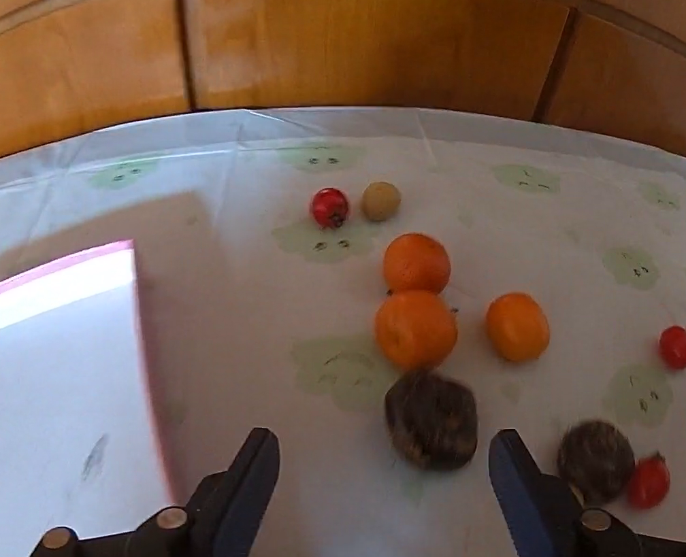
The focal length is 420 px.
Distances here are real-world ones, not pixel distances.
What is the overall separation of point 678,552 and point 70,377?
0.259 metres

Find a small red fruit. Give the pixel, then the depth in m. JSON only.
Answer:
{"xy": [650, 481], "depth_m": 0.147}

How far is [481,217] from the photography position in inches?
11.68

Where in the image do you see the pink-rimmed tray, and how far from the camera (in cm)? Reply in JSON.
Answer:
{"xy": [47, 273], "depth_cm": 20.5}

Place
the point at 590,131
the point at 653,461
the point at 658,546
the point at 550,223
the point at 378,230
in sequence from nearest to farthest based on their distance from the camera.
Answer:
the point at 658,546 < the point at 653,461 < the point at 378,230 < the point at 550,223 < the point at 590,131

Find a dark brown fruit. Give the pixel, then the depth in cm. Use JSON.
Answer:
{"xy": [432, 420], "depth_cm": 16.4}

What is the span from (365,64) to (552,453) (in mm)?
378

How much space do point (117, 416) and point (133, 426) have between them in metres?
0.011

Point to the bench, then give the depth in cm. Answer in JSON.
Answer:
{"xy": [524, 205], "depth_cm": 31.3}

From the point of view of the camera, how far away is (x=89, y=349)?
200 mm

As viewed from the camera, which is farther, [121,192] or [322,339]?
[121,192]

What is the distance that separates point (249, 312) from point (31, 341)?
0.465ft

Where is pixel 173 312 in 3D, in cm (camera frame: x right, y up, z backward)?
(-9.8, -1.8, -22.7)

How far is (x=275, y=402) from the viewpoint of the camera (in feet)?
0.643

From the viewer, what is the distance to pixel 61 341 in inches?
7.96

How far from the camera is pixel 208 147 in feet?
1.102

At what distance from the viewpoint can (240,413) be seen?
0.190 m

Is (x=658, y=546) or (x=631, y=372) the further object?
(x=631, y=372)

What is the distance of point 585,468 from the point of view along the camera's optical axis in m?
0.154

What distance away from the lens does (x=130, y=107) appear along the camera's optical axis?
0.381 meters

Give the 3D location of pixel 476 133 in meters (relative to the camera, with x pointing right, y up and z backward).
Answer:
(0.127, 0.145, -0.380)
